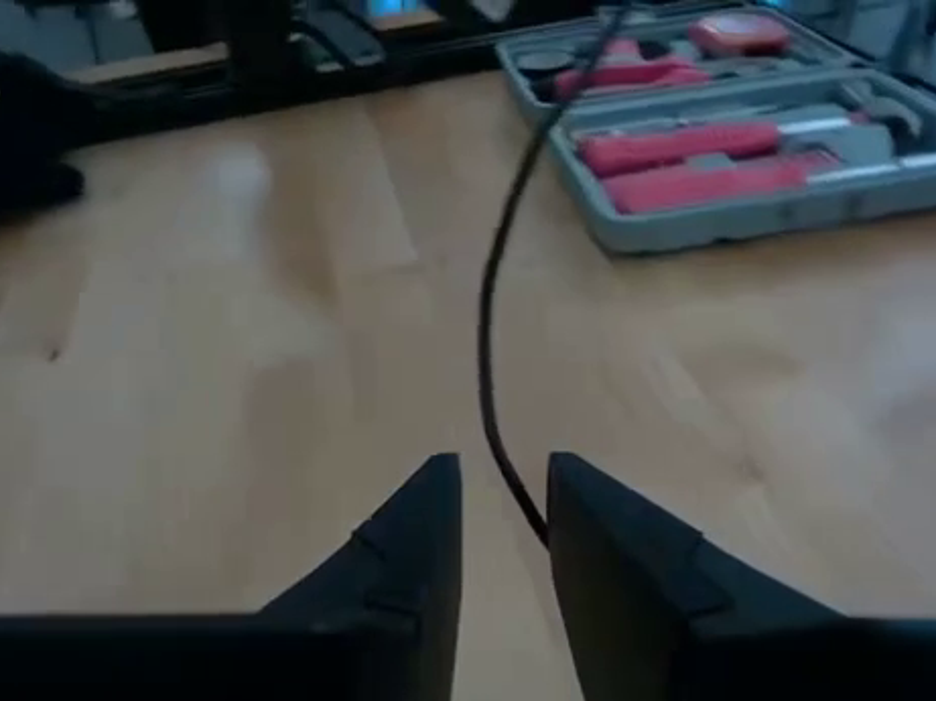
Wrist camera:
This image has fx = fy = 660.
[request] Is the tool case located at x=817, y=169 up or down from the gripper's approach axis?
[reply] Move the gripper up.
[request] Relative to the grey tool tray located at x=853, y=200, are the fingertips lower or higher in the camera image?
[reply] In the camera image, the fingertips appear lower than the grey tool tray located at x=853, y=200.
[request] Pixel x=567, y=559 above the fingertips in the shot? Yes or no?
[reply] No.
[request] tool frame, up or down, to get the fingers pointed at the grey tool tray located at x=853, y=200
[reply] The gripper should go up.
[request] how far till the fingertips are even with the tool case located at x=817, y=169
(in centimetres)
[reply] 23.8 centimetres more.
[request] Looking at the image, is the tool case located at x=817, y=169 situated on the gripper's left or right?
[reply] Should be right.
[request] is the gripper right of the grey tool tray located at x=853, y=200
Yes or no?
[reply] No
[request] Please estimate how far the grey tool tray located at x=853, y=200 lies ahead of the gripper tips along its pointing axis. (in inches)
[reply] 8.7 inches or so.
